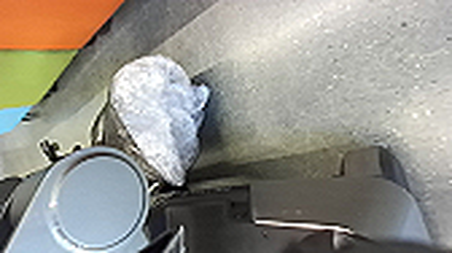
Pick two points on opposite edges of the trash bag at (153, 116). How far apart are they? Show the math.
Real size ≈ 20.0 cm
Edge pixels: (108, 98), (196, 133)
Apparent size = √((196 - 108)² + (133 - 98)²) = 95 px
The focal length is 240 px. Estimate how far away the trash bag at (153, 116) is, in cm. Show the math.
Depth = focal length · real size / apparent size = 240 · 20.0 / 95 = 50.5 cm
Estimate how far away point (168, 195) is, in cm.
58.3
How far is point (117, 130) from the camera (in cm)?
51.5
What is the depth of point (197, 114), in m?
0.59
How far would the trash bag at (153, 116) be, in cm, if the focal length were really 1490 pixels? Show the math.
Depth = focal length · real size / apparent size = 1490 · 20.0 / 95 = 313.7 cm
